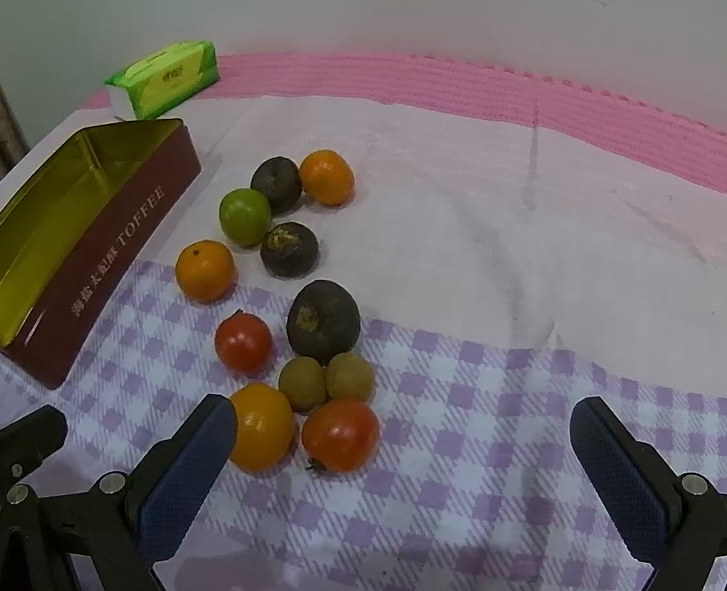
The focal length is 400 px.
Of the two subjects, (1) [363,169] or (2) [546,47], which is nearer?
(1) [363,169]

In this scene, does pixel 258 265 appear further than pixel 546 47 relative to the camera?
No

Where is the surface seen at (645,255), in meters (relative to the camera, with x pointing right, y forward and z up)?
(0.203, 0.232, 0.028)

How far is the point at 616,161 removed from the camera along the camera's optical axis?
301 millimetres

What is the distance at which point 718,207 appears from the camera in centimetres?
26.2

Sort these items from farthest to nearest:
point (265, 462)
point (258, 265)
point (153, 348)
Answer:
point (258, 265)
point (153, 348)
point (265, 462)

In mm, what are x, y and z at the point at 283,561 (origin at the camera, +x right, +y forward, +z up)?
(-39, 148, -120)

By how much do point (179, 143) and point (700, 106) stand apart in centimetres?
60.7

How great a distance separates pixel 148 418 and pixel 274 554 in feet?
0.332

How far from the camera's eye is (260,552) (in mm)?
151

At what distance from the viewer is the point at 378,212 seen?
27.1cm

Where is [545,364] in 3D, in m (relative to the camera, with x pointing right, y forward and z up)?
(0.091, 0.184, -0.036)

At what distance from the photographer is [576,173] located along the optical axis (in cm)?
28.7

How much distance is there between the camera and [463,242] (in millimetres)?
248

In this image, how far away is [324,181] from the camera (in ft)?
0.843

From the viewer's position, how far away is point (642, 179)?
0.936 feet

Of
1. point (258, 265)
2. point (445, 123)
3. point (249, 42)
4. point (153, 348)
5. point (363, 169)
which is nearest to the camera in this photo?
point (153, 348)

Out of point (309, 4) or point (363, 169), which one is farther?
point (309, 4)

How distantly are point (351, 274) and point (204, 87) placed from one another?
0.390 metres

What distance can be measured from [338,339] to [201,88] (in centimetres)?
43.6

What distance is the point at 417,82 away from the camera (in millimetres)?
396

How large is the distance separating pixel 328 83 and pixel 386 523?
0.430 metres

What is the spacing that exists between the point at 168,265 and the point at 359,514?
0.204 metres
